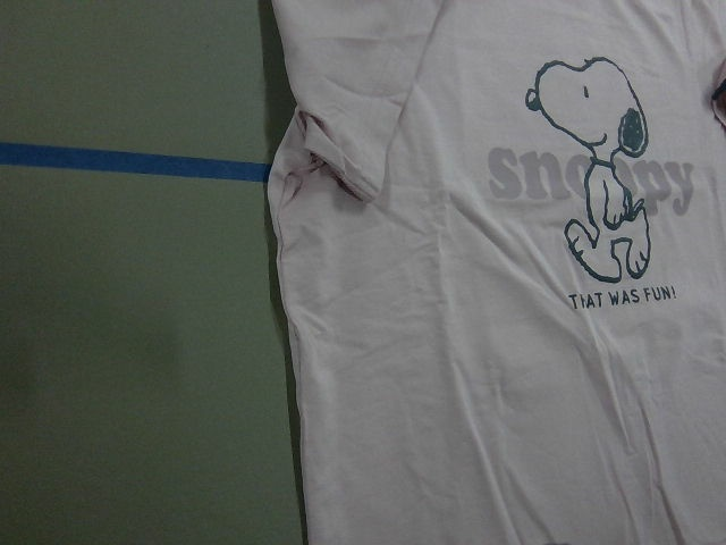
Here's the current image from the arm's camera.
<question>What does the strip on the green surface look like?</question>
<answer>a straight blue stripe</answer>
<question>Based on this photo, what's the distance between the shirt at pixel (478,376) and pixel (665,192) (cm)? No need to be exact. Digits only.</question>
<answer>23</answer>
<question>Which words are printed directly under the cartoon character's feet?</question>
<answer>THAT WAS FUN!</answer>
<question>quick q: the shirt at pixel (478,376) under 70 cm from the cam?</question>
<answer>yes</answer>
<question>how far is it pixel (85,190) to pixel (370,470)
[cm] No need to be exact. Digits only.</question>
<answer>20</answer>
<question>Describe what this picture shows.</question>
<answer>A pale pink Snoopy T-shirt lies slightly wrinkled on a green surface marked with a blue strip.</answer>
